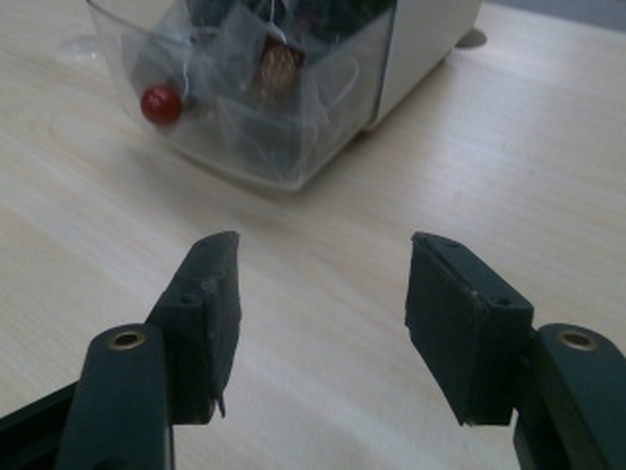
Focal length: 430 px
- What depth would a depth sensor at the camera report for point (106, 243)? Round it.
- 20 centimeters
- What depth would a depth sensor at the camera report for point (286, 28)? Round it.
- 22 centimeters
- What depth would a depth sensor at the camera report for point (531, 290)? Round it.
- 20 centimeters
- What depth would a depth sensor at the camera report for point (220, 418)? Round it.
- 15 centimeters
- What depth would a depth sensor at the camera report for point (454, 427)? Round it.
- 16 centimeters
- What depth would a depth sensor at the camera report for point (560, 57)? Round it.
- 34 centimeters
